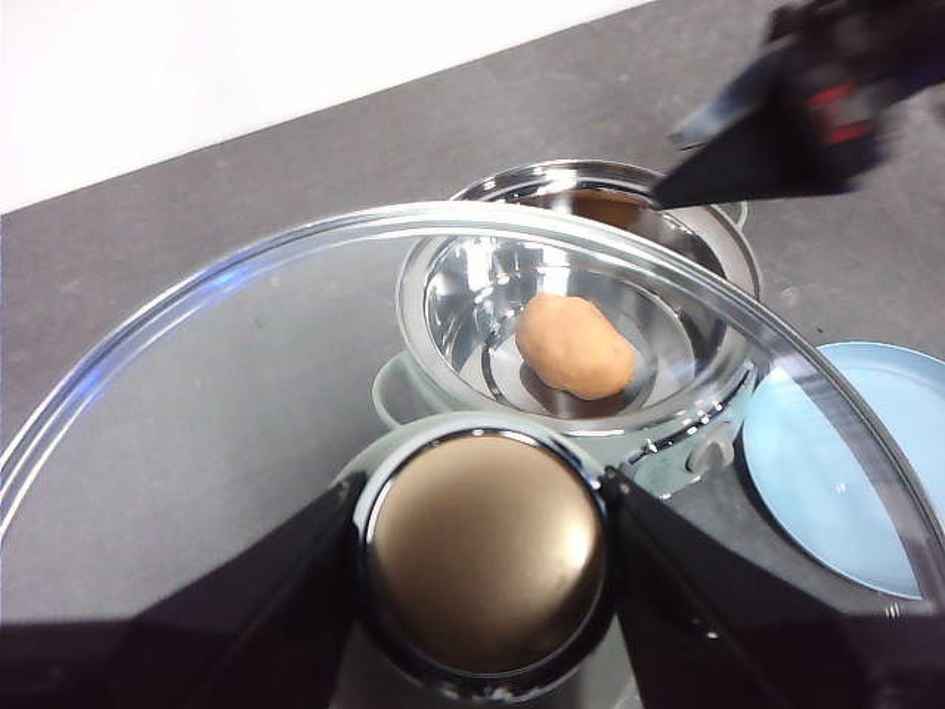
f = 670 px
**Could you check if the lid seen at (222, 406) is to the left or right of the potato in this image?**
Left

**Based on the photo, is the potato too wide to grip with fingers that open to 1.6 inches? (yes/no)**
Yes

